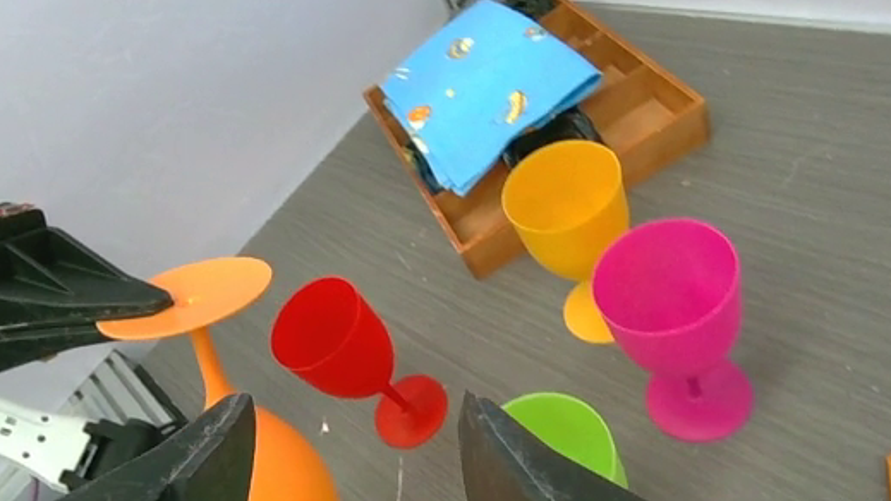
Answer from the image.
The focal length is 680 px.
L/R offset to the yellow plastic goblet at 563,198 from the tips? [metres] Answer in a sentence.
Measured left/right from the fingertips, the yellow plastic goblet at 563,198 sits 0.156 meters to the right.
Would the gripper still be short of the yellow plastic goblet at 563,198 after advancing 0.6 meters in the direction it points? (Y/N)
N
